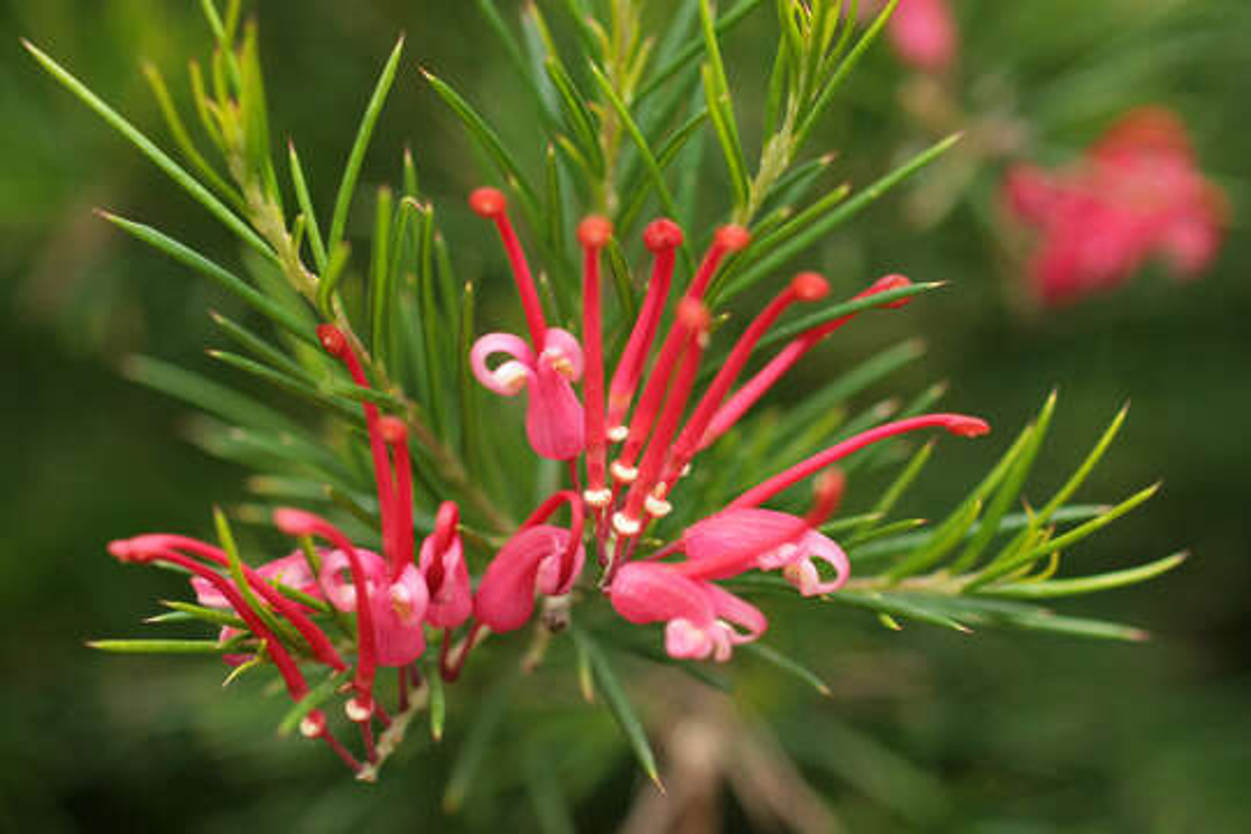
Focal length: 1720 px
| the blurred pink flower at <1117, 209> real width | 1 inch |
| farther from camera (the pink flower at <533, 357> vs the blurred pink flower at <1117, 209>) | the blurred pink flower |
| distance between the blurred pink flower at <1117, 209> and the flower cluster at <603, 501> | 5 inches |
